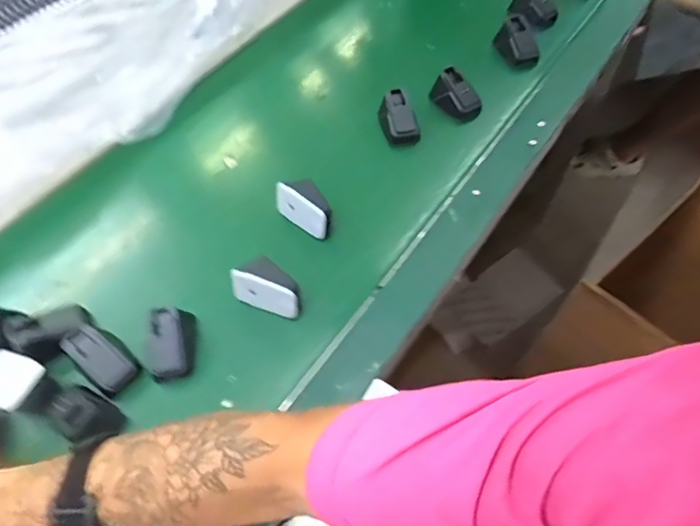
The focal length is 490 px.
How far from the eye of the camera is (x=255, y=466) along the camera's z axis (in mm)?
292

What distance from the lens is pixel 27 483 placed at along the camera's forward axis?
339 millimetres

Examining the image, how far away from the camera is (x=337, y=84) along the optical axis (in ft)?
4.146

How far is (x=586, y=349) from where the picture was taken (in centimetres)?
72.1

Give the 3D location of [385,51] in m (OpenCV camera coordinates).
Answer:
(0.079, -0.471, 1.085)

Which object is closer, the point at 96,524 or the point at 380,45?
the point at 96,524

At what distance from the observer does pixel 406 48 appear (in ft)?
3.378

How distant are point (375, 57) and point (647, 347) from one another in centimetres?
82.1

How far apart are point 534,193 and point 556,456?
3.628ft

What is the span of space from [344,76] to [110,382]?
99.6 cm

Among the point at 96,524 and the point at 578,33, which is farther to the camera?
the point at 578,33

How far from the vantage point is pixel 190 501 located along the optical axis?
0.979 feet

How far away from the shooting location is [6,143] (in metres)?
0.590

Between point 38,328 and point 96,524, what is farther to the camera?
point 38,328

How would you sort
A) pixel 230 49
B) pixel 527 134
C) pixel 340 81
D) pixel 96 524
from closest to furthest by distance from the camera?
pixel 96 524 < pixel 527 134 < pixel 230 49 < pixel 340 81

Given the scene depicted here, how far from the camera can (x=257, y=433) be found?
0.301m

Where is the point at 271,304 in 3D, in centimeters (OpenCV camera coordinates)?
(-7.9, 4.2, 48.8)

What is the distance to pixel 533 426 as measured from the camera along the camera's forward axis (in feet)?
0.747

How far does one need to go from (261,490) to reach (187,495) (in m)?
0.047

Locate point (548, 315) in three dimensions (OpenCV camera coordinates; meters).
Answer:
(0.433, 0.114, 1.061)

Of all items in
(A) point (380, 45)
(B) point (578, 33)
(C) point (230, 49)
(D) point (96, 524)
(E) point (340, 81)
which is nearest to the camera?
(D) point (96, 524)

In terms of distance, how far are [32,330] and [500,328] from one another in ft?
3.343

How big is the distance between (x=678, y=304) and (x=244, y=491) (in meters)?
1.096
